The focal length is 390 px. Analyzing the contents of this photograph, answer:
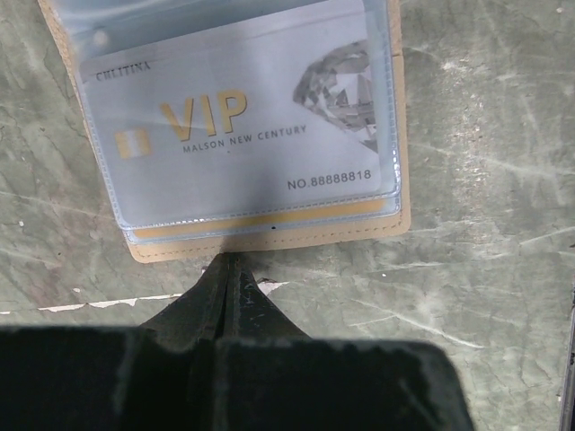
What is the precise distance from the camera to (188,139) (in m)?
0.12

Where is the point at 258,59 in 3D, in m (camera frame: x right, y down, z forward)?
(-0.009, -0.045, 0.111)

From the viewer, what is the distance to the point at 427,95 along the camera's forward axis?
122mm

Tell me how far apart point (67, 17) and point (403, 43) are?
0.10 m

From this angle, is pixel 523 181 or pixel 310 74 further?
pixel 523 181

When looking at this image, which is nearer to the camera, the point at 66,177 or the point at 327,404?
the point at 327,404

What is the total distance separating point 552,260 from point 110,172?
0.514ft

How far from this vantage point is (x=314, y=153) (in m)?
0.12

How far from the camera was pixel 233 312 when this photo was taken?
0.09 m

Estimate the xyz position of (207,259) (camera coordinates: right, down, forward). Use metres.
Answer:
(-0.031, 0.017, 0.149)

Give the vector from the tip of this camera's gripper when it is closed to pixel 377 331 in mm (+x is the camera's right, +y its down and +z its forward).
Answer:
(57, 29, 13)

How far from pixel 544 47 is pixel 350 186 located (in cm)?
6.5

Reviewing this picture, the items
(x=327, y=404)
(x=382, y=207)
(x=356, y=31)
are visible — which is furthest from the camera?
(x=382, y=207)

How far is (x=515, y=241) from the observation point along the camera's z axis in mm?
141

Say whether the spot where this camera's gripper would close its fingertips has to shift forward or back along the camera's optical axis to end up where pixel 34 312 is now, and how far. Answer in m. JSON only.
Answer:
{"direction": "forward", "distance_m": 0.022}

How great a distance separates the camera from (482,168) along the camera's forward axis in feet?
0.43

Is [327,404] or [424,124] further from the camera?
[424,124]

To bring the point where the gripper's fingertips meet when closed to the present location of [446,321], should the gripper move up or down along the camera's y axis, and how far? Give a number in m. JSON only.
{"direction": "down", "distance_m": 0.023}

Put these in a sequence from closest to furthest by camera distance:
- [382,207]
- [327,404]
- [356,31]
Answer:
[327,404] < [356,31] < [382,207]

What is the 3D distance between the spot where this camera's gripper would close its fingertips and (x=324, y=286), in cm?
3.7

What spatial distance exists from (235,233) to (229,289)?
3.4cm

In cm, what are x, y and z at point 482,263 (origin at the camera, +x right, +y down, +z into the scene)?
(6.9, 1.7, 14.5)

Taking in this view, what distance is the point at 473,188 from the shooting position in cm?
13.4

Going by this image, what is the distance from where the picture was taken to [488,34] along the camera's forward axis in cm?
11.5

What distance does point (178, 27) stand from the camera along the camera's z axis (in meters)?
0.11

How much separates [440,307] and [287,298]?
5.8 centimetres

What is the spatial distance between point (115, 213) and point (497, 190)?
131 millimetres
